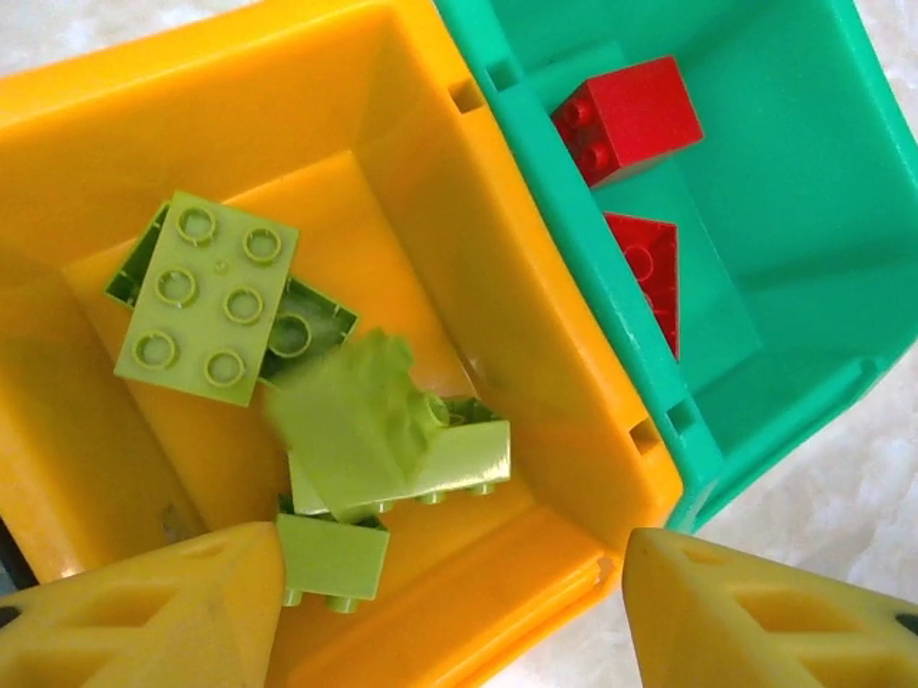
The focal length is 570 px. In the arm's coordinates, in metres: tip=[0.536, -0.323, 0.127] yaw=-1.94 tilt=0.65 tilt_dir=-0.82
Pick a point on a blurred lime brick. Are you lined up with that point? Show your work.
Blurred lime brick: pixel (352, 416)
Going straight down, the gripper lands at: (379, 499)
Error right in the picture ≈ -0.008 m
Error up in the picture ≈ 0.023 m
Picture right, in the arm's axes = (cos(yaw), sin(yaw)) = (cos(-1.94), sin(-1.94)) = (-0.361, -0.933)
Picture up, in the arm's axes = (-sin(yaw), cos(yaw)) = (0.933, -0.361)
Move = error right * picture right + error up * picture up = -0.008 * (-0.361, -0.933) + 0.023 * (0.933, -0.361) = (0.024, -0.001) m
New position = tip + move = (0.536, -0.323) + (0.024, -0.001) = (0.560, -0.324) m
Distance to move = sqrt(0.024^2 + (-0.001)^2) = 0.024 m
Lined up (within 0.02 m)? 0.024 >= 0.02, so no
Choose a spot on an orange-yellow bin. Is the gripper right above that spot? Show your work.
Orange-yellow bin: pixel (534, 287)
Going straight down, the gripper lands at: (379, 499)
Error right in the picture ≈ 0.027 m
Error up in the picture ≈ 0.052 m
Picture right, in the arm's axes = (cos(yaw), sin(yaw)) = (cos(-1.94), sin(-1.94)) = (-0.361, -0.933)
Picture up, in the arm's axes = (-sin(yaw), cos(yaw)) = (0.933, -0.361)
Move = error right * picture right + error up * picture up = 0.027 * (-0.361, -0.933) + 0.052 * (0.933, -0.361) = (0.039, -0.044) m
New position = tip + move = (0.536, -0.323) + (0.039, -0.044) = (0.575, -0.367) m
Distance to move = sqrt(0.039^2 + (-0.044)^2) = 0.059 m
Lined up (within 0.02 m)? 0.059 >= 0.02, so no
